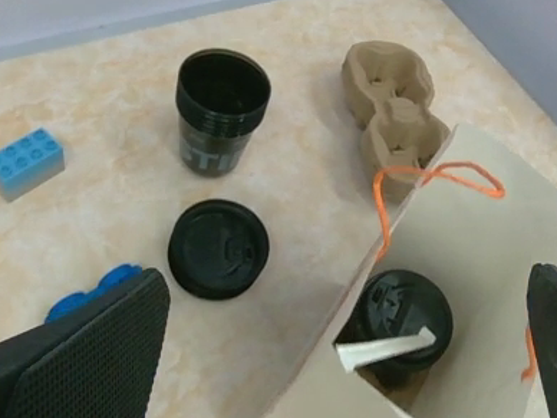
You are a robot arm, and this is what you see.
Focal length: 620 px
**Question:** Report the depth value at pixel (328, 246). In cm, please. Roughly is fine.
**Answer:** 68 cm.

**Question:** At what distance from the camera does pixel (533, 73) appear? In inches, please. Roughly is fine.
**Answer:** 38 in.

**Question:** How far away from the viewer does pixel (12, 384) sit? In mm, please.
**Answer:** 85 mm.

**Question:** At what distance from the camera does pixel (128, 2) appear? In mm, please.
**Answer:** 781 mm.

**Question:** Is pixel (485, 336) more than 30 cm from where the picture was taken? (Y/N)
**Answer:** Y.

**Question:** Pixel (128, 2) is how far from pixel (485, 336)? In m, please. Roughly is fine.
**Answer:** 0.58 m.

